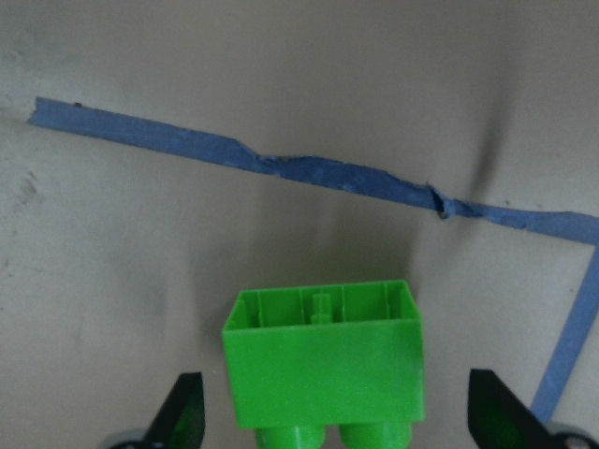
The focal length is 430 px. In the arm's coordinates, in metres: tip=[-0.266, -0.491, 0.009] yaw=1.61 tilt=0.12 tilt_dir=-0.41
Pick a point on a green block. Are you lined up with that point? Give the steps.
Green block: pixel (321, 355)
Going straight down, the gripper lands at: (334, 384)
Error right in the picture: about -0.004 m
Error up in the picture: about 0.022 m
Picture right, in the arm's axes = (cos(yaw), sin(yaw)) = (cos(1.61), sin(1.61)) = (-0.039, 0.999)
Picture up, in the arm's axes = (-sin(yaw), cos(yaw)) = (-0.999, -0.039)
Move = error right * picture right + error up * picture up = -0.004 * (-0.039, 0.999) + 0.022 * (-0.999, -0.039) = (-0.022, -0.005) m
Target = tip + move = (-0.266, -0.491) + (-0.022, -0.005) = (-0.288, -0.496) m
Distance to move = sqrt((-0.022)^2 + (-0.005)^2) = 0.023 m
Lined up (within 0.02 m)? 0.023 >= 0.02, so no
